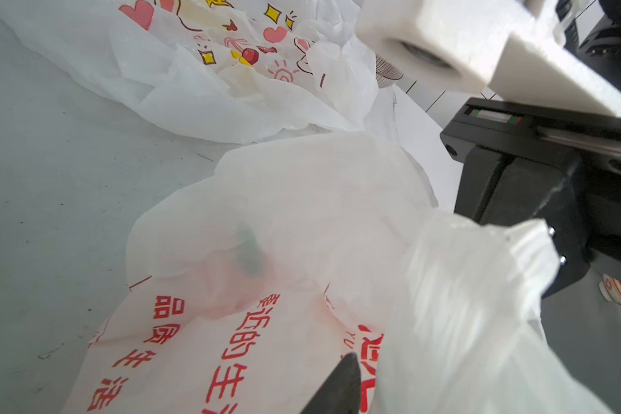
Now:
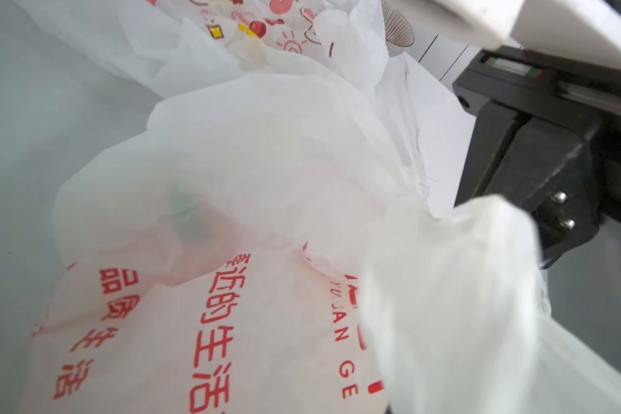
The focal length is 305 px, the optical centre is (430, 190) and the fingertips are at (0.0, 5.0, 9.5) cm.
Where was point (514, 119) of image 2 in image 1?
[499, 160]
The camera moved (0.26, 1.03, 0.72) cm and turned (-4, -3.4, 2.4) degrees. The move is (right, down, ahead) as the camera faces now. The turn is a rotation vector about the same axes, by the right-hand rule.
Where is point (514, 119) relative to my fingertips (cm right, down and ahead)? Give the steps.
Match in image 1: (499, 160)
Lens distortion: small, but non-square pixels can throw off triangulation
Estimated depth ≈ 12.0 cm
Right of the camera ≈ 3.3 cm
Down from the camera ≈ -2.6 cm
From the fingertips = (right, down, depth) − fingertips = (3.3, -2.6, 12.0) − (0.0, 5.0, 9.5) = (3.3, -7.6, 2.5) cm
Between the fingers? no
